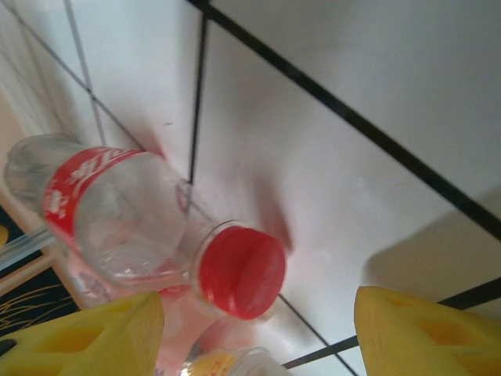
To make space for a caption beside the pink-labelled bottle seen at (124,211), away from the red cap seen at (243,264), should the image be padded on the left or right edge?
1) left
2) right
1

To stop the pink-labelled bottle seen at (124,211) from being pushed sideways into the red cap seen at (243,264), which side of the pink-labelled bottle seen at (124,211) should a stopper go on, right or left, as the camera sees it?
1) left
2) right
2

